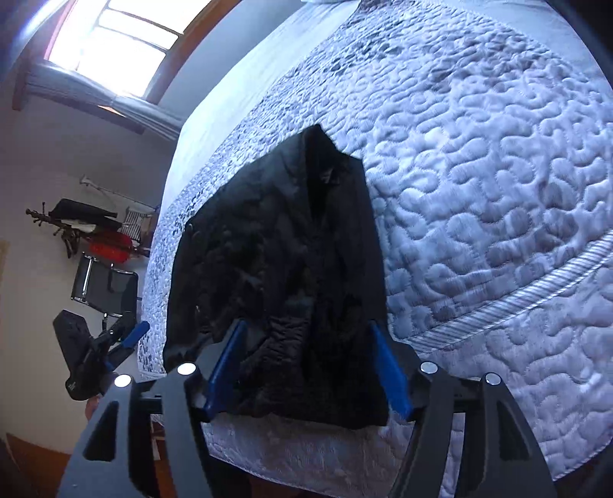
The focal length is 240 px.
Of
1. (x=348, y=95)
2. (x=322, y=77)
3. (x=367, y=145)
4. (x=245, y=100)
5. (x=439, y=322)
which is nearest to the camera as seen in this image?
(x=439, y=322)

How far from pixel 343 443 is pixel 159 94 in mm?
2355

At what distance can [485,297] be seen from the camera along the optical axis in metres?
0.135

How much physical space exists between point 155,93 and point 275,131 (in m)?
1.926

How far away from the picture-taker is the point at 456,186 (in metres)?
0.155

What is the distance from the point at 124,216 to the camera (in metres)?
1.895

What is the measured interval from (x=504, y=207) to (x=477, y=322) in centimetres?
9.2

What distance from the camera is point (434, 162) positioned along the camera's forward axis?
0.171 m

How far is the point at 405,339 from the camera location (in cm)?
17.2

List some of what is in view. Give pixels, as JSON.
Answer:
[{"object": "pants", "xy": [290, 268]}]

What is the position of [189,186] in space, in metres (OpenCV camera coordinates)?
(-0.411, -0.260, 0.724)

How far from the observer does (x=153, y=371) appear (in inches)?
21.52

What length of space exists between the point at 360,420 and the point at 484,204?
7.49 inches

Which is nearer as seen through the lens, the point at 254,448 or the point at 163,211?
the point at 254,448

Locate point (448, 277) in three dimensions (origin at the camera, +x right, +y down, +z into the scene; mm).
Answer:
(109, 13, 156)

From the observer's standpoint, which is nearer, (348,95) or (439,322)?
(439,322)

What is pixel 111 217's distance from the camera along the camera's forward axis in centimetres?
153.2

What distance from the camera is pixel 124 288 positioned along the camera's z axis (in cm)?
150.4
